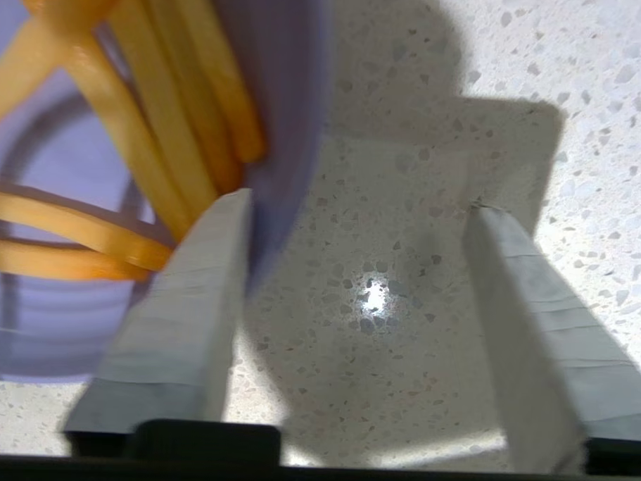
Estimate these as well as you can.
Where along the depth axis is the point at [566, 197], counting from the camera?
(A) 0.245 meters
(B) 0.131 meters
B
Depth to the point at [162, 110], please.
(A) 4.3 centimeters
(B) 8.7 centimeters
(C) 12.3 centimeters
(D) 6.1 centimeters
C
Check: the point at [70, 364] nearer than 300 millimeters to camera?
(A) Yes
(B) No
A
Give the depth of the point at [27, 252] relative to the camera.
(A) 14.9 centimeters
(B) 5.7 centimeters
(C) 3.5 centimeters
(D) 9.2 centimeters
A
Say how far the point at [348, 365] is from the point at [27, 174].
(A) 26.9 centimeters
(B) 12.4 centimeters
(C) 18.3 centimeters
B
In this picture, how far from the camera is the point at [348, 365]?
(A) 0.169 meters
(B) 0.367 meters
A
